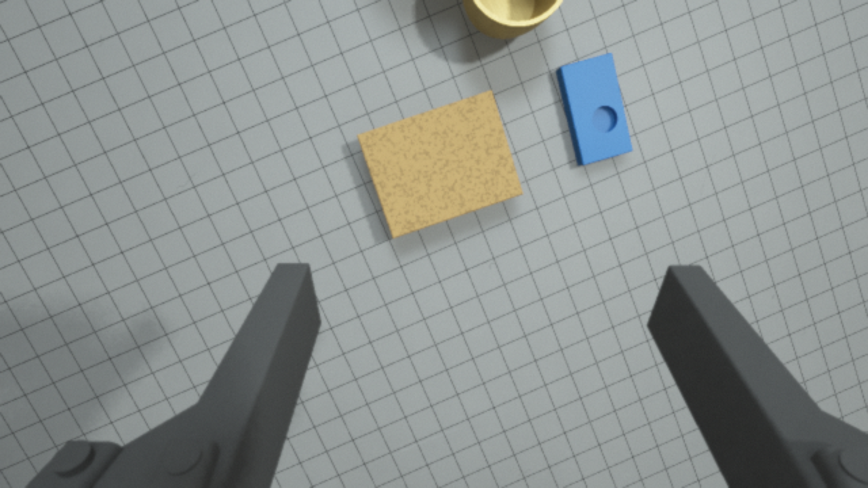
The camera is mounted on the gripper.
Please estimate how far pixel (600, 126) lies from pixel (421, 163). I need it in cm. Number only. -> 11.6
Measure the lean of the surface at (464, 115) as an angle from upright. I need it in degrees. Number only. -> 90
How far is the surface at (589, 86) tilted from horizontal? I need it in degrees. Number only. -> 0
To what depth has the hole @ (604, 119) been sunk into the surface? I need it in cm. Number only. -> 0.5
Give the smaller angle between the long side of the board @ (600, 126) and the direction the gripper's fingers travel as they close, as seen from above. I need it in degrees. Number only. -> 74
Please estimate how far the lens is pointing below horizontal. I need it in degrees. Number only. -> 82
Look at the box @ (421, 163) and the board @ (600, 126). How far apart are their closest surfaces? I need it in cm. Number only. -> 4.4
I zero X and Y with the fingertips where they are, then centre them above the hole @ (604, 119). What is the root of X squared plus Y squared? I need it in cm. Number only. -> 12.5
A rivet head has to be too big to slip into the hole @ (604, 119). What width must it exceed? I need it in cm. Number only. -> 1.6
